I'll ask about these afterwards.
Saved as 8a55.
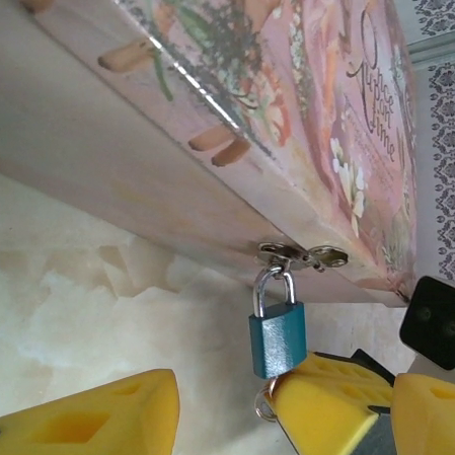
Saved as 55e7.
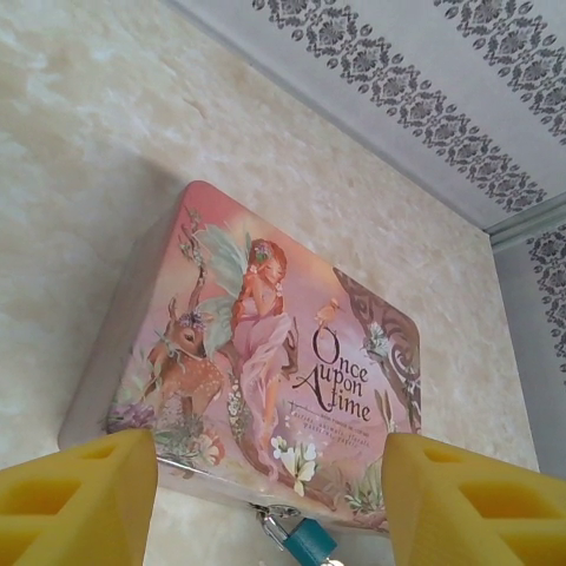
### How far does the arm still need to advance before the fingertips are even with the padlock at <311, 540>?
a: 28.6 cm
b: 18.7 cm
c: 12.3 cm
c

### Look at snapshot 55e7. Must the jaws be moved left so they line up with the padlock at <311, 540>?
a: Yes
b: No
b

